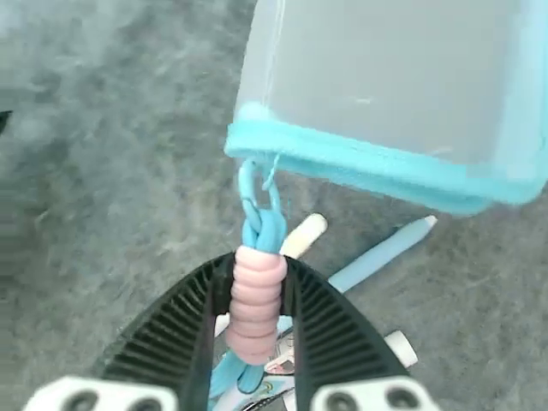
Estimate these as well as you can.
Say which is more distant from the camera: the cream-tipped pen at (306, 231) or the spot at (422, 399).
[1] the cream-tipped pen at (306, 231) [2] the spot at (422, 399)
1
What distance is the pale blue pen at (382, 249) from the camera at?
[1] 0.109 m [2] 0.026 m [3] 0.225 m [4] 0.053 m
3
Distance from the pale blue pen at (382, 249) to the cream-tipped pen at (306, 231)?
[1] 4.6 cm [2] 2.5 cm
1
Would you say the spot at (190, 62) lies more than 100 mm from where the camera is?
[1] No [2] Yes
2
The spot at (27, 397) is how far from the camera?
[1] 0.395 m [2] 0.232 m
2
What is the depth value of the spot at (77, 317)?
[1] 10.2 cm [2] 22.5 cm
2
